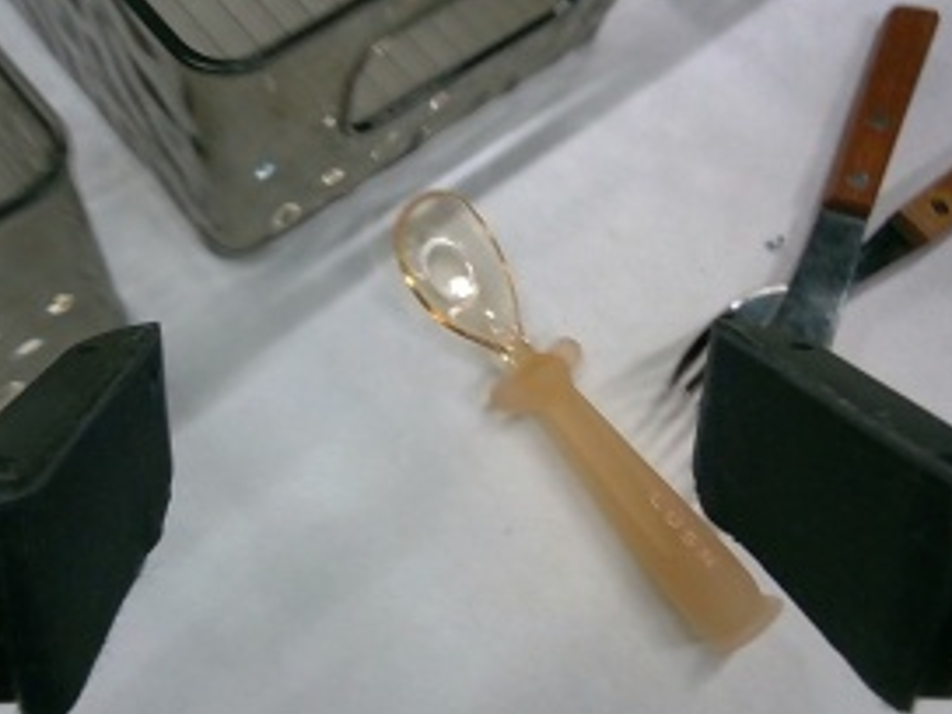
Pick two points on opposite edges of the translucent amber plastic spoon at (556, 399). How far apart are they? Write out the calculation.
True size ≈ 13.6 cm
Edges: (406, 205), (744, 643)
Size in pixels = sqrt((744 - 406)^2 + (643 - 205)^2) = 553 px
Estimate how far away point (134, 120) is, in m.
0.19
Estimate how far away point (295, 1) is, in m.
0.24
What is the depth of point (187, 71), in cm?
13.3
